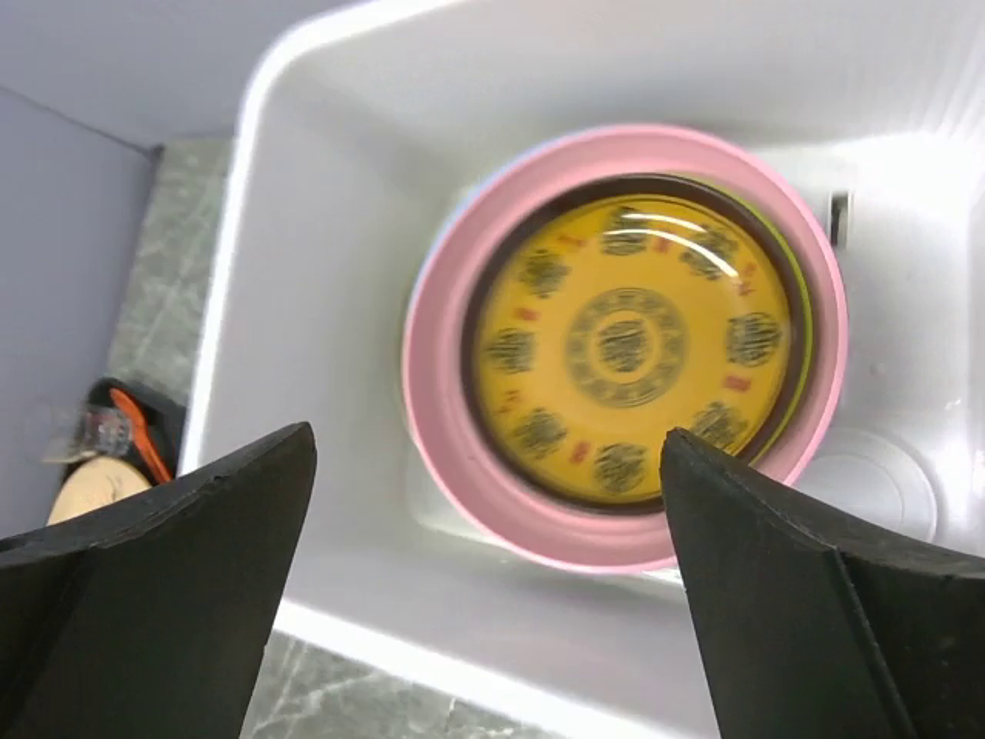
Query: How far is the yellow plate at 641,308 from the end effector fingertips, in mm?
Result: approx. 145 millimeters
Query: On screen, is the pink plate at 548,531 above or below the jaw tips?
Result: below
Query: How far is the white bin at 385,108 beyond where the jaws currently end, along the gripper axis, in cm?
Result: approx. 24.4 centimeters
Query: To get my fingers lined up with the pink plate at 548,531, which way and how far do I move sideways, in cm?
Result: right by 2.4 centimeters
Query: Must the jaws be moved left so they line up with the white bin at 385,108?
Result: yes
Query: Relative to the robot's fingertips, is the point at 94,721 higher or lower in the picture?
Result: lower
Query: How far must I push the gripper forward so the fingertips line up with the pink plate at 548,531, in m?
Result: approx. 0.032 meters
